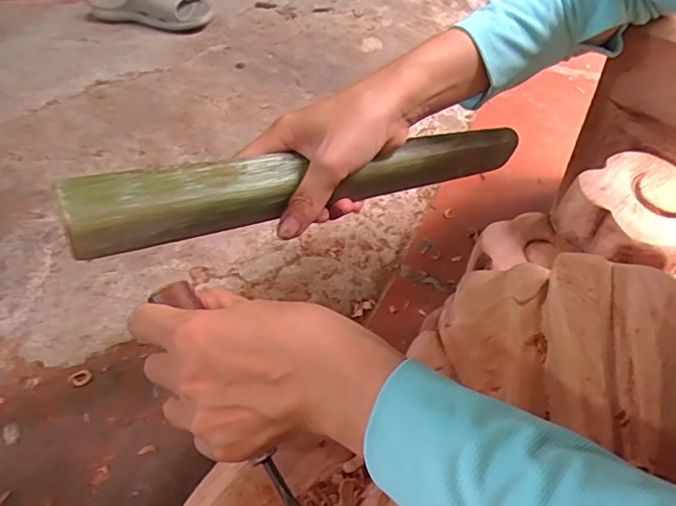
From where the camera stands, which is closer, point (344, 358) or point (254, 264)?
point (344, 358)

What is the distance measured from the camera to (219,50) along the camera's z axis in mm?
1026

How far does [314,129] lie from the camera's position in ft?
1.059

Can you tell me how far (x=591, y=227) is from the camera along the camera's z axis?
1.182 feet

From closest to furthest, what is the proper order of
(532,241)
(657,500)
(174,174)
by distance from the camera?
(657,500)
(174,174)
(532,241)

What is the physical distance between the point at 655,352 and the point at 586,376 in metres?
0.037

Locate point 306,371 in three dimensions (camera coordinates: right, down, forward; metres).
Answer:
(-0.013, 0.050, 0.219)

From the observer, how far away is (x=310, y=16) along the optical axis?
1100mm

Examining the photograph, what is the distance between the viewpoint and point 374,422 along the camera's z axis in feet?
0.665

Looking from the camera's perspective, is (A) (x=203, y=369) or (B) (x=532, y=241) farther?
(B) (x=532, y=241)

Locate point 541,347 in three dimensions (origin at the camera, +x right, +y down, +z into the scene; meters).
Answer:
(0.113, 0.052, 0.286)

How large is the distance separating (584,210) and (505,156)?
9.2 cm

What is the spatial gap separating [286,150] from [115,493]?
14.41 inches

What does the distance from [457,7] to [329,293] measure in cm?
83.0

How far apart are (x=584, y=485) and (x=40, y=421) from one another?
0.540 metres

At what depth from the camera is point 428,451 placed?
0.186 m

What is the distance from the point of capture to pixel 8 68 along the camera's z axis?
1024 mm

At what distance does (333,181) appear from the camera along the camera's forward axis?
0.318m

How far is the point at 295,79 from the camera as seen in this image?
0.921m

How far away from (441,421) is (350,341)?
5.3 cm

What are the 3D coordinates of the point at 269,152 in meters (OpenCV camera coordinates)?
(-0.044, -0.065, 0.336)

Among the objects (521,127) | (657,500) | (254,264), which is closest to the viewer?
(657,500)

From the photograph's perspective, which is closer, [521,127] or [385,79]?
[385,79]
